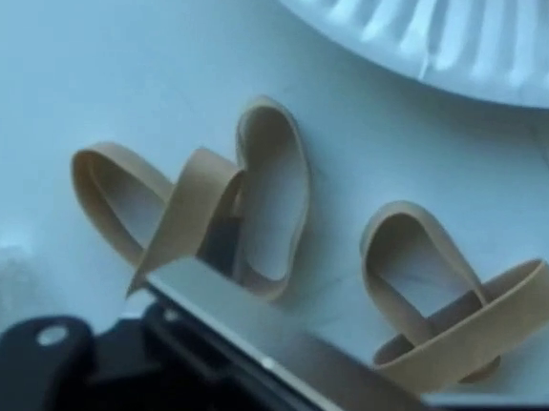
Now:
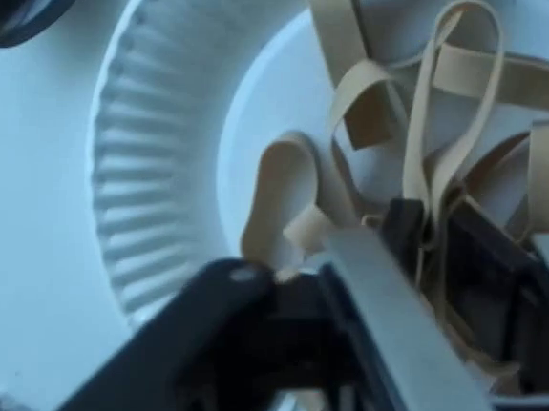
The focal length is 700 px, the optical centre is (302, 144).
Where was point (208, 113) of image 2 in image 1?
out of view
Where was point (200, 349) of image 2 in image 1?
on the gripper
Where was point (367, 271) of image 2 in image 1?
on the gripper
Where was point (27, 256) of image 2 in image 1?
out of view
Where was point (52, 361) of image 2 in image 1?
out of view
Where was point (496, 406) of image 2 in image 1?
on the gripper
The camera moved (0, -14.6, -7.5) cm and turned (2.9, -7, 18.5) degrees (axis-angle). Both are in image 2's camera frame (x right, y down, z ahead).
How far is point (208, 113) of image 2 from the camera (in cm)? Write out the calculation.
In image 1: out of view, so can't triangulate
Estimated depth ~ 23.5 cm
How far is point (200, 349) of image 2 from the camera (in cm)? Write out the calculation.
In image 1: it moves with the camera, so can't triangulate
Estimated depth ~ 9.9 cm
